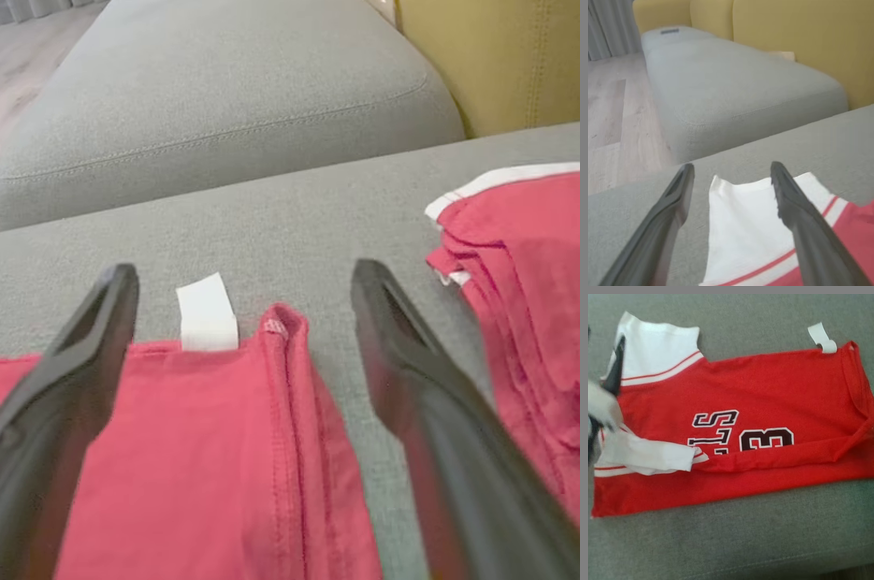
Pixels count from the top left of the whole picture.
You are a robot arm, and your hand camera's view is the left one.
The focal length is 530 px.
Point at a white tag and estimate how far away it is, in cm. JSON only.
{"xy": [206, 312], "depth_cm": 26.2}
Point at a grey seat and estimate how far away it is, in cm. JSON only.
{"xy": [216, 74], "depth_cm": 63.0}
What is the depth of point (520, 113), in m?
0.52
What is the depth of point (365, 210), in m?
0.32
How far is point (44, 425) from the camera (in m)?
0.07
